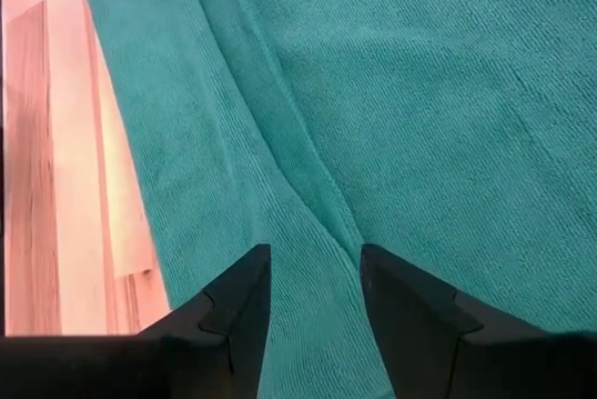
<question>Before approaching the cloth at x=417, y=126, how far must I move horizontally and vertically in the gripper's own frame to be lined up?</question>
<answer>Go 1.7 inches to the right and 1.3 inches up.</answer>
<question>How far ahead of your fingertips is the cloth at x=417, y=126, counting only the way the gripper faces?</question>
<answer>2.1 inches.</answer>
